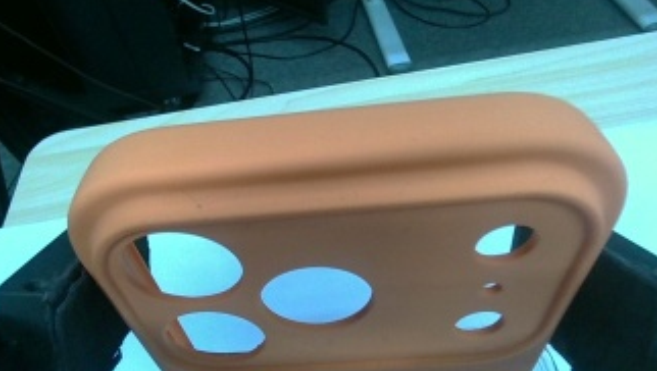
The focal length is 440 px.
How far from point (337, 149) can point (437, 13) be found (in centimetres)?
161.9

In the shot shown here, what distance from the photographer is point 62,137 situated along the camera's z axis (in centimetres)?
31.8

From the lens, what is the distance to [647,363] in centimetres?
6.6

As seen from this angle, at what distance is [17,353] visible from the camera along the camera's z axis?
60 mm

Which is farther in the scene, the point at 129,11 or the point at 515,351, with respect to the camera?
the point at 129,11

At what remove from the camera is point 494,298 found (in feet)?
0.216

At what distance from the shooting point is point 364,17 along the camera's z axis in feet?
4.983

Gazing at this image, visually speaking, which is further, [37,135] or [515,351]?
[37,135]

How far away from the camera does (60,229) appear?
0.242m

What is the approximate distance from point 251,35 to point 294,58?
20.5 centimetres

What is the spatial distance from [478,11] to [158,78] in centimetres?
104.7

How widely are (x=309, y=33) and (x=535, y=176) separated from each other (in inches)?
59.99

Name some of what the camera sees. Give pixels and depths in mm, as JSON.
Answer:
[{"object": "orange case", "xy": [347, 255], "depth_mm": 57}]

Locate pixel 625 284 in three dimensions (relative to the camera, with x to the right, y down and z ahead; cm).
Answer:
(4.4, 1.5, 6.9)

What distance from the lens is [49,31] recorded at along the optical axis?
3.382 ft

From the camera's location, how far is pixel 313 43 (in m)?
1.450

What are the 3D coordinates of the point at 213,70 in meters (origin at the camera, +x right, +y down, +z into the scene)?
(-0.373, -0.370, 1.403)
